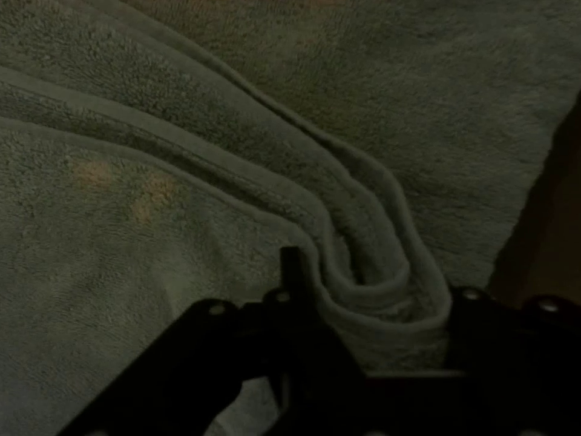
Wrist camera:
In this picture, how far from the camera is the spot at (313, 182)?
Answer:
18.1cm
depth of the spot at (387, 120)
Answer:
18.5cm
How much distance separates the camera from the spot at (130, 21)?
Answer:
19.9cm
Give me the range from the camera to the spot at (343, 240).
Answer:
17.2cm
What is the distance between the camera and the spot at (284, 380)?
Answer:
10.8cm
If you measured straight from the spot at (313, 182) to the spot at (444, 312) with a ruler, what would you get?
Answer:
7.6cm
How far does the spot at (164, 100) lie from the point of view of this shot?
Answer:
20.0cm
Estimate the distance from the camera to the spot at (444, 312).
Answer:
12.8cm
